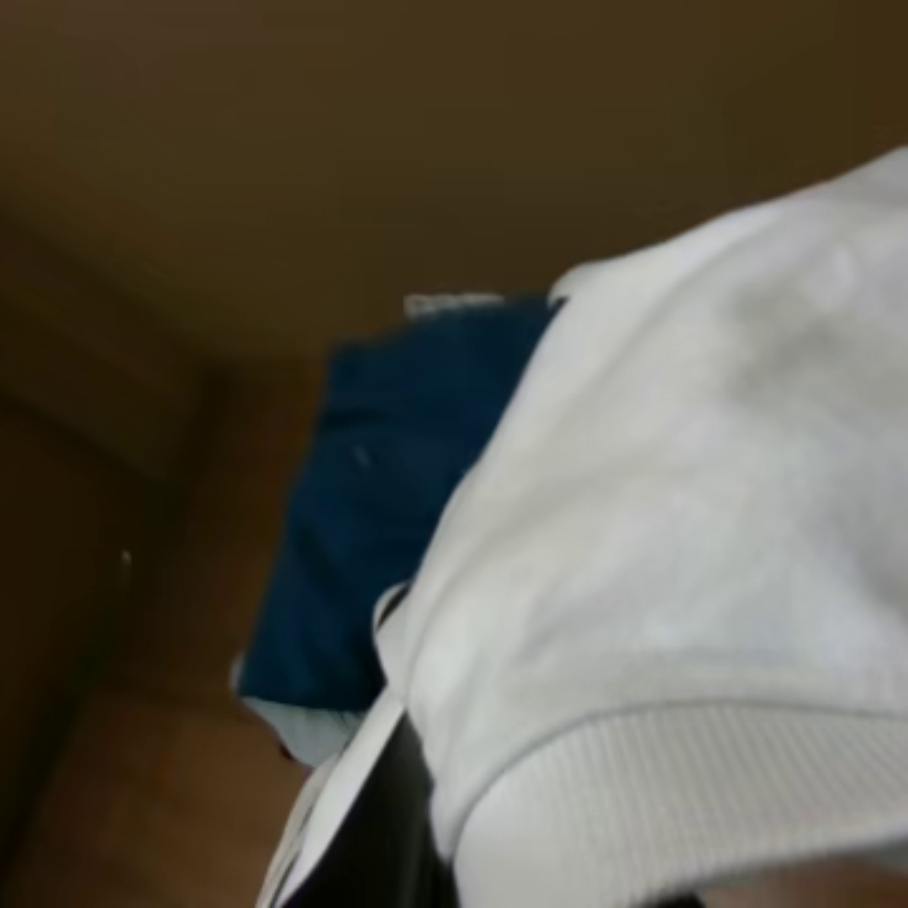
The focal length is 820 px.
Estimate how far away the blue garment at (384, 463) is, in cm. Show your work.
Real size ≈ 22.2 cm
Edges: (273, 701), (457, 308)
Size in the image = √((457 − 273)² + (701 − 308)²) = 434 px
Depth = focal length × real size ÷ size in the image = 820 × 22.2 ÷ 434 = 41.9 cm
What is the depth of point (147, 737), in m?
0.579
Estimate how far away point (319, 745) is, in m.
0.442
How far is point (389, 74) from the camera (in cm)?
35.3
